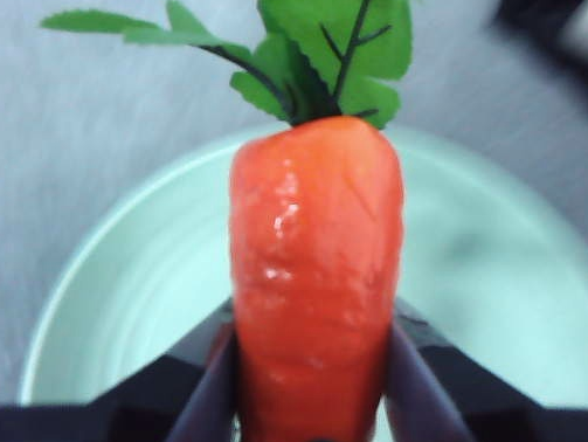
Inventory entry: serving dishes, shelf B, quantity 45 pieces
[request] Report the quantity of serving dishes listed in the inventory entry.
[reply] The entry lists 45 pieces.
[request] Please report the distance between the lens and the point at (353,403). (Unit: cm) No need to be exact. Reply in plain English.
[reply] I'd say 10 cm.
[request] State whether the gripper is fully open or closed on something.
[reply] Closed on an object.
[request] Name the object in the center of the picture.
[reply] It is a toy carrot with leaves on top.
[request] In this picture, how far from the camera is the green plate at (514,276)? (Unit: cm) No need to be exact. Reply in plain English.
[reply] 22 cm.
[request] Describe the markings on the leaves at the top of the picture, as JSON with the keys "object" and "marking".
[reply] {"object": "leaves", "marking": "dark veins"}
